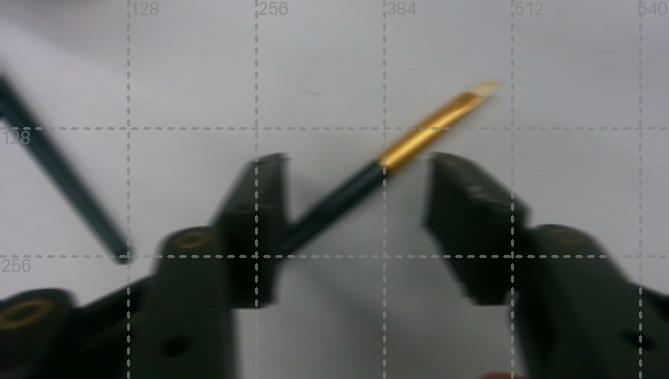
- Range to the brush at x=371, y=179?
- 11.0 centimetres
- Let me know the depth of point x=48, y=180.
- 12.8 centimetres
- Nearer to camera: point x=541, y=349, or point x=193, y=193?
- point x=541, y=349
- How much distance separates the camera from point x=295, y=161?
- 11.8 centimetres
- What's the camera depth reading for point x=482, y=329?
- 11.2 centimetres
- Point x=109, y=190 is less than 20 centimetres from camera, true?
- yes
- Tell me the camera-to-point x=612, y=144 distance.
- 10.7 centimetres
